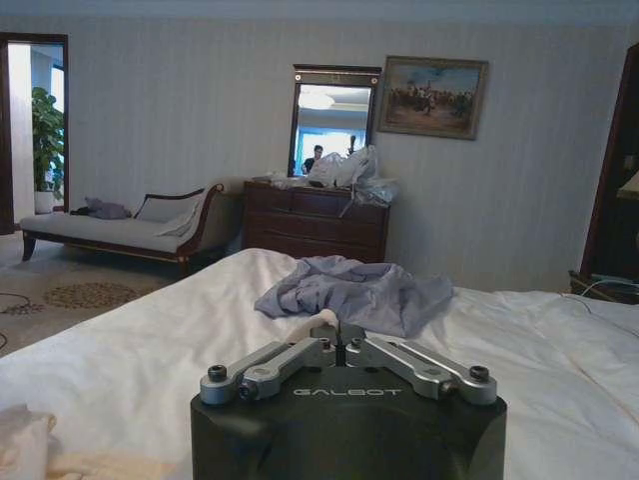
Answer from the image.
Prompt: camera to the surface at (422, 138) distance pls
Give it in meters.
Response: 3.283 m

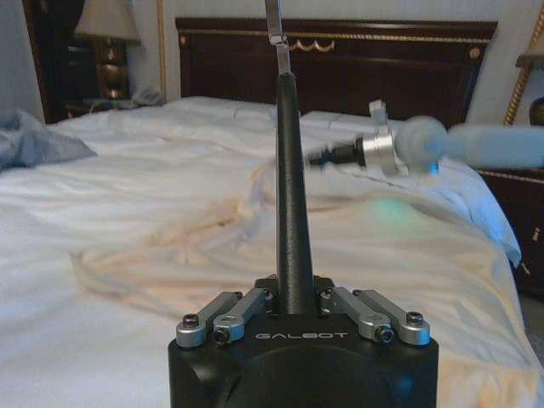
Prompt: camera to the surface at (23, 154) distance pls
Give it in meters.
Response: 0.903 m

